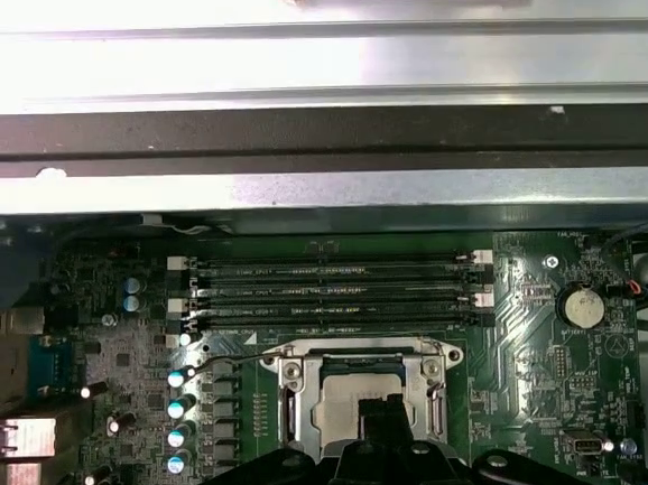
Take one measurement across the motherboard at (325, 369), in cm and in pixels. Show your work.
Real span ≈ 28.7 cm
Edges: (78, 374), (638, 364)
Apparent span = sqrt((638 - 78)^2 + (374 - 364)^2) = 560 px
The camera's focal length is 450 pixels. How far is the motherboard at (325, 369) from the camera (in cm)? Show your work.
Distance from the camera = focal length * real span / apparent span = 450 * 28.7 / 560 = 23.1 cm
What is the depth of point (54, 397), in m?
0.217
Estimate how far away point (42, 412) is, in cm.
20.1
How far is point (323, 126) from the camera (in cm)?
8.1
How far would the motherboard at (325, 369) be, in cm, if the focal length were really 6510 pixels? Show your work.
Distance from the camera = focal length * real span / apparent span = 6510 * 28.7 / 560 = 333.6 cm
